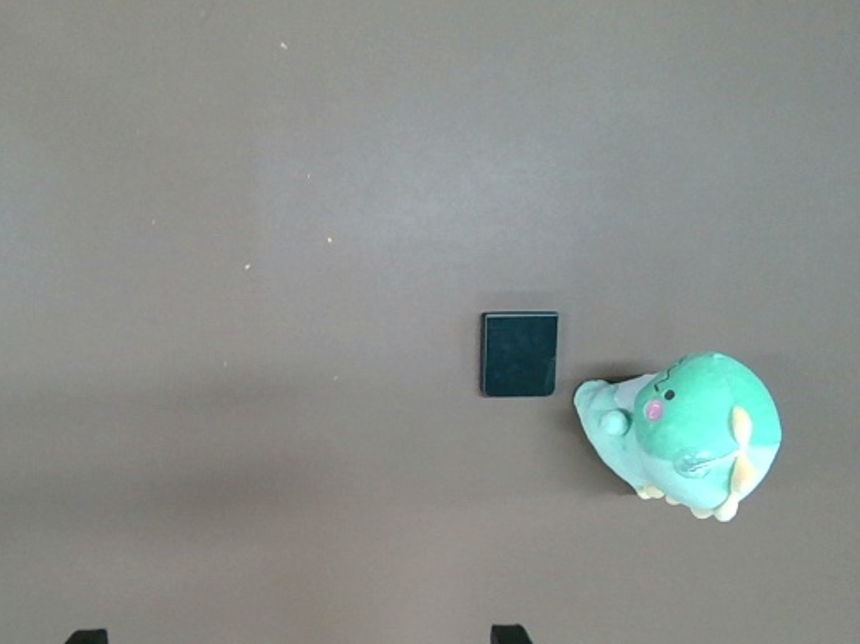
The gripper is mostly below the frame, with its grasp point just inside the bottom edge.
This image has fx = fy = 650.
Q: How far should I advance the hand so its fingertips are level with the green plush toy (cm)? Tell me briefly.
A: 32.6 centimeters in the pointing direction.
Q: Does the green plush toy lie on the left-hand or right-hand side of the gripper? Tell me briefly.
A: My answer: right.
